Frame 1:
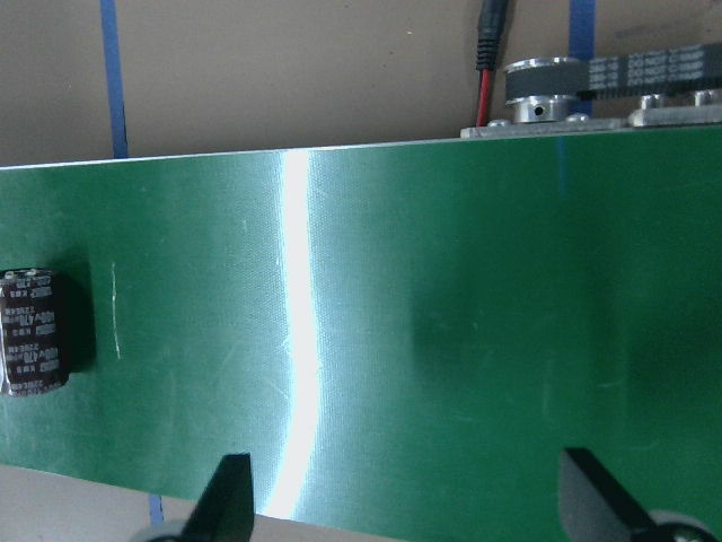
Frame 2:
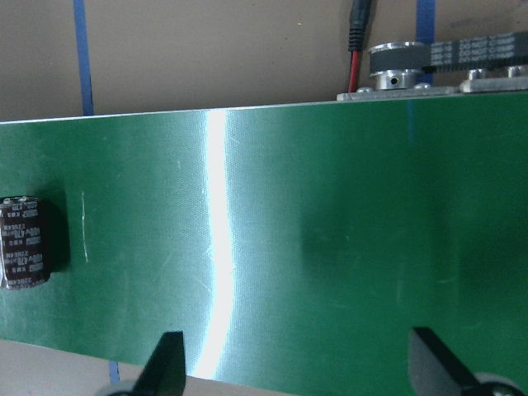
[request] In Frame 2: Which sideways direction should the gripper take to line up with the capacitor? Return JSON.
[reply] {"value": "left"}
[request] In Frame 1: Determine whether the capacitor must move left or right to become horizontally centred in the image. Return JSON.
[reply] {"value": "right"}
